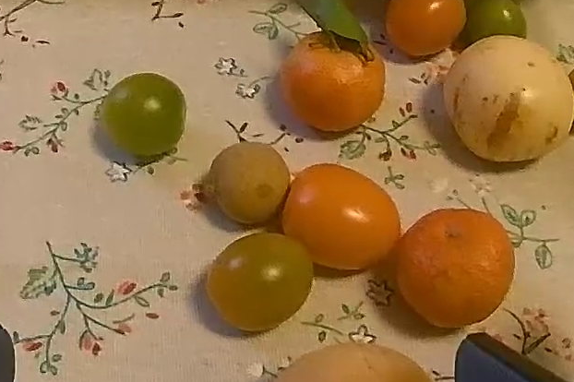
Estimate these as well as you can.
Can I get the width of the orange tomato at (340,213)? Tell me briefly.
Something like 38 mm.
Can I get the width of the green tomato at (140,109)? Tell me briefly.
Just about 30 mm.
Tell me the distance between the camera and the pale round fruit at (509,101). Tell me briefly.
Somewhere near 225 mm.
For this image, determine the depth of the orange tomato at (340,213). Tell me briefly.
Its depth is about 210 mm.
